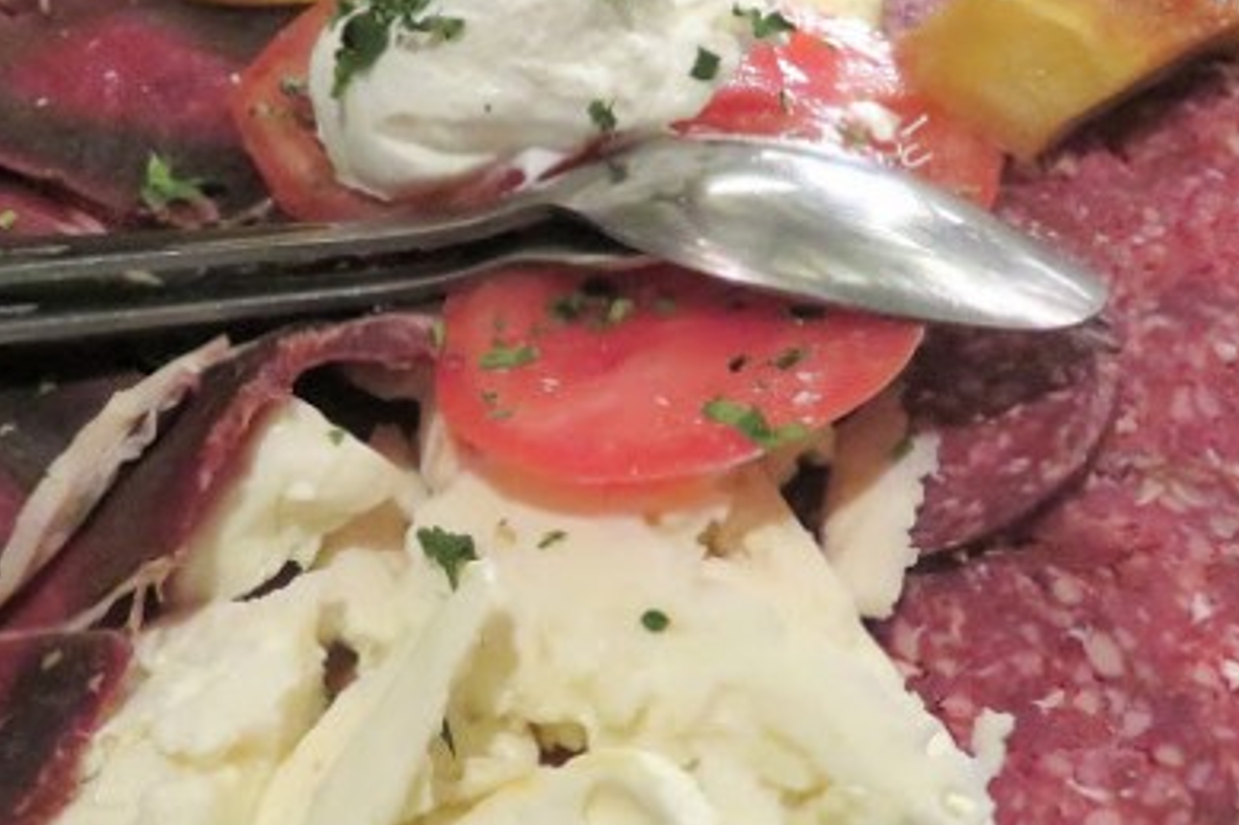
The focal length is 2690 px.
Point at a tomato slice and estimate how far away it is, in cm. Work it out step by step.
Position in the image: (648, 374)
Endpoints: (437, 380), (909, 355)
Apparent size = √((909 − 437)² + (380 − 355)²) = 473 px
Real size ≈ 6.4 cm
Distance from the camera = focal length × real size / apparent size = 2690 × 6.4 / 473 = 36.4 cm
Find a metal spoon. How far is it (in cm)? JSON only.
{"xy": [616, 199], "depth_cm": 37.3}
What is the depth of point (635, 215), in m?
0.371
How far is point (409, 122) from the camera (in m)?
0.376
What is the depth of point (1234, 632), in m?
0.360
